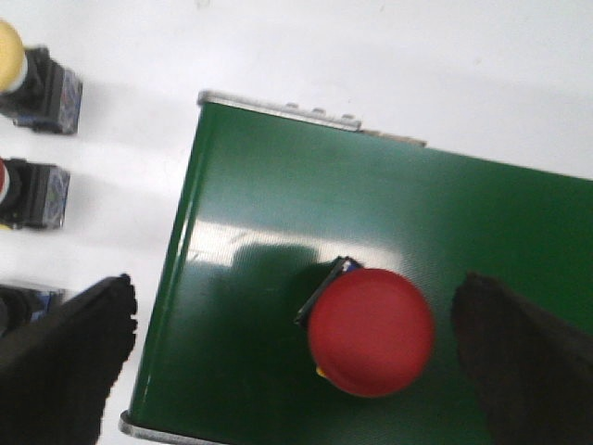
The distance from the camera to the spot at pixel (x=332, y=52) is 0.293 meters.
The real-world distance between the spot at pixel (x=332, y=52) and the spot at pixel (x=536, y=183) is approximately 0.146 meters.
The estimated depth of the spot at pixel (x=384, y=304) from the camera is 0.145 meters.
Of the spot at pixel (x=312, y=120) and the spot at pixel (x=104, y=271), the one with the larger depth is the spot at pixel (x=104, y=271).
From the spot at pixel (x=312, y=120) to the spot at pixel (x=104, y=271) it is 0.158 meters.
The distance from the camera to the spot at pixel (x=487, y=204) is 0.216 meters.
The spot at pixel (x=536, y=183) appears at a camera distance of 0.217 meters.
